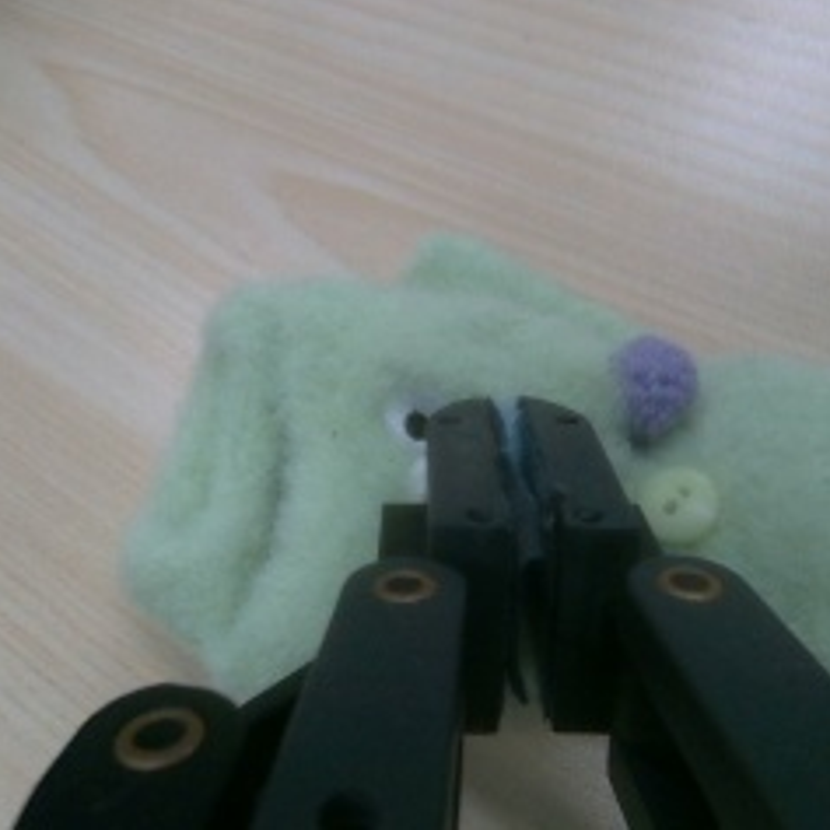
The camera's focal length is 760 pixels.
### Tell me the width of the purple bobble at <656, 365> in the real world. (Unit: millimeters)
10 mm or so.

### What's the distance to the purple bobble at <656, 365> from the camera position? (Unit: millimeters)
It's roughly 108 mm from the lens.

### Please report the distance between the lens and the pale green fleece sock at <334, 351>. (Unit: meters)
It's roughly 0.130 m from the lens.

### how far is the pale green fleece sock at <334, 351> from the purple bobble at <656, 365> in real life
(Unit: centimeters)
approx 5.3 cm

